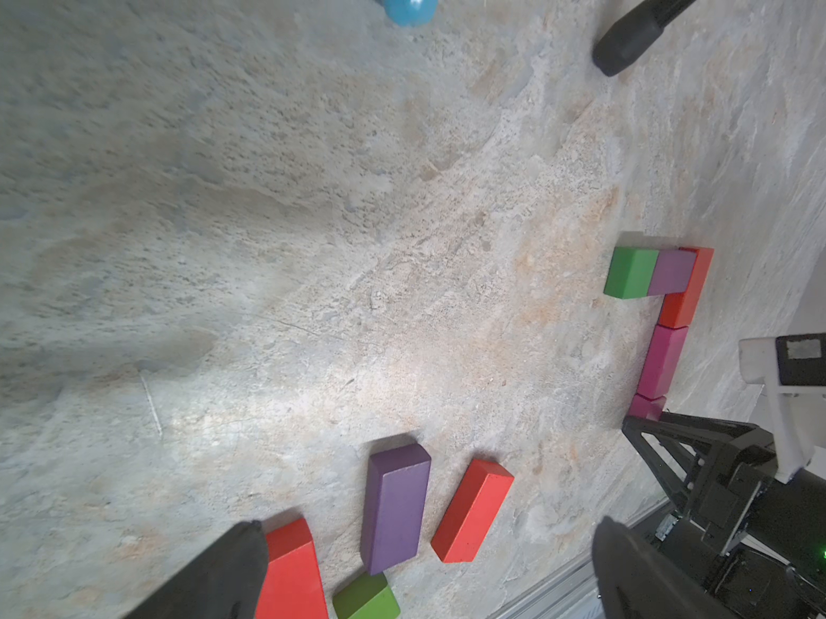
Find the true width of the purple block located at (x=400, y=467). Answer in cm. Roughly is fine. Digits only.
3

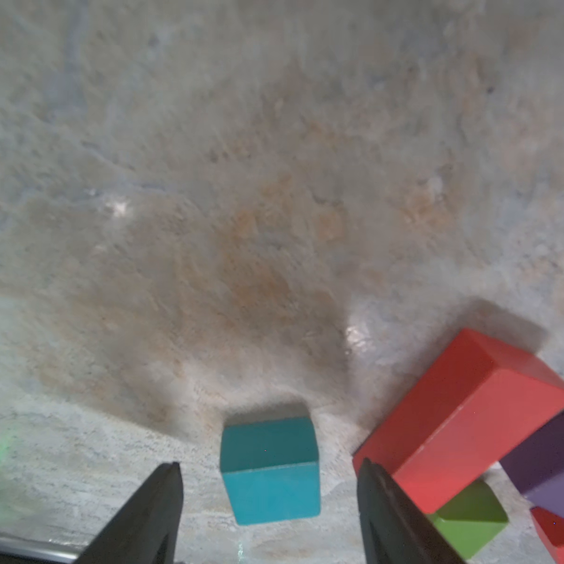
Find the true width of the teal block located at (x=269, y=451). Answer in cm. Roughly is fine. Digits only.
3

